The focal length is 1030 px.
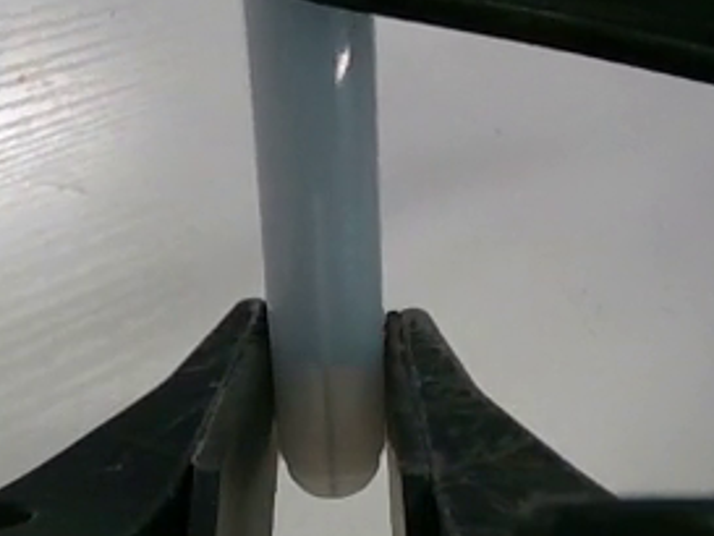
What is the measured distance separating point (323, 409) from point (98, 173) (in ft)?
0.549

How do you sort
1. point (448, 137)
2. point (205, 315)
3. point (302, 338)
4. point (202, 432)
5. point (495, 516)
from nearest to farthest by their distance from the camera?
point (495, 516) < point (202, 432) < point (302, 338) < point (205, 315) < point (448, 137)

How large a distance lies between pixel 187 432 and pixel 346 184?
34 millimetres

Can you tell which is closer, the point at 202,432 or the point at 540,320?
the point at 202,432

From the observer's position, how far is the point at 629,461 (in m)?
0.361

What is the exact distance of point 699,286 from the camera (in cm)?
41.8

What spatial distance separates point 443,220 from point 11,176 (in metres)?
0.143

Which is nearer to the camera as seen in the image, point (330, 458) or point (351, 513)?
point (330, 458)

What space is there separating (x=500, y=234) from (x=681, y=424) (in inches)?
4.12

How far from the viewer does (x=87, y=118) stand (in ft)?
0.902

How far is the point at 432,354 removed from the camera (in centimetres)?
11.9

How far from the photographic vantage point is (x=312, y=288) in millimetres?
119

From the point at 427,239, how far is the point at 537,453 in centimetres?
24.8

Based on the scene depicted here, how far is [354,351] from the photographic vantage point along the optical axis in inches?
4.82

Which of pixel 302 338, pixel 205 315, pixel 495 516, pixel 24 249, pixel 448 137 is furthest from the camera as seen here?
pixel 448 137

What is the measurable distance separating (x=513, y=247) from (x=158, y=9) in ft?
0.477

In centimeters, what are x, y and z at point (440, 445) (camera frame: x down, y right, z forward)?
(1.6, 0.7, 9.1)

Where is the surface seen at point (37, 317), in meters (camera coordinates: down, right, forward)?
(0.012, -0.078, 0.252)

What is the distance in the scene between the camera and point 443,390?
0.106 m

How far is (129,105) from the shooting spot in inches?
11.15

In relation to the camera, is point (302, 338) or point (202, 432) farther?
point (302, 338)

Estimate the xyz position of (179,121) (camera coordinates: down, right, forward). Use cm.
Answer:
(-4.2, -5.1, 29.2)

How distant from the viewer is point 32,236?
25.6cm
